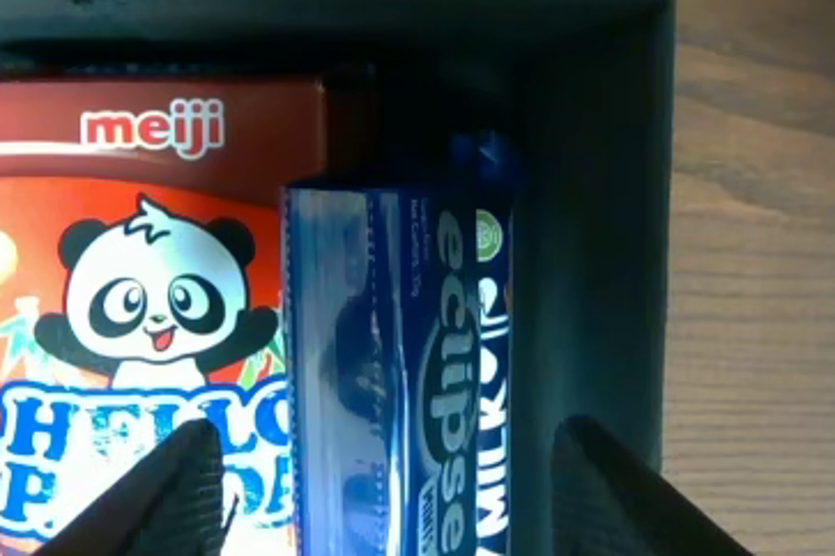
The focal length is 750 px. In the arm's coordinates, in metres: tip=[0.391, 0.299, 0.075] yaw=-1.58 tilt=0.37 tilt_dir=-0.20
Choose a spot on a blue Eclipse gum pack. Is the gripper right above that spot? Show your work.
Blue Eclipse gum pack: pixel (380, 311)
Spot straight below the gripper: (368, 429)
Error right in the picture ≈ 0.001 m
Error up in the picture ≈ 0.018 m
Picture right, in the arm's axes = (cos(yaw), sin(yaw)) = (cos(-1.58), sin(-1.58)) = (-0.009, -1.000)
Picture up, in the arm's axes = (-sin(yaw), cos(yaw)) = (1.000, -0.009)
Move = error right × picture right + error up × picture up = 0.001 × (-0.009, -1.000) + 0.018 × (1.000, -0.009) = (0.018, -0.001) m
New position = tip + move = (0.391, 0.299) + (0.018, -0.001) = (0.409, 0.298) m
Length of the move = √(0.018² + (-0.001)²) = 0.018 m
Lined up (within 0.02 m)? 0.018 < 0.02, so yes
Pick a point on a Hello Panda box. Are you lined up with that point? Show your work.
Hello Panda box: pixel (136, 168)
Spot straight below the gripper: (368, 429)
Error right in the picture ≈ -0.038 m
Error up in the picture ≈ 0.038 m
Picture right, in the arm's axes = (cos(yaw), sin(yaw)) = (cos(-1.58), sin(-1.58)) = (-0.009, -1.000)
Picture up, in the arm's axes = (-sin(yaw), cos(yaw)) = (1.000, -0.009)
Move = error right × picture right + error up × picture up = -0.038 × (-0.009, -1.000) + 0.038 × (1.000, -0.009) = (0.038, 0.038) m
New position = tip + move = (0.391, 0.299) + (0.038, 0.038) = (0.429, 0.337) m
Length of the move = √(0.038² + 0.038²) = 0.054 m
Lined up (within 0.02 m)? 0.054 ≥ 0.02, so no
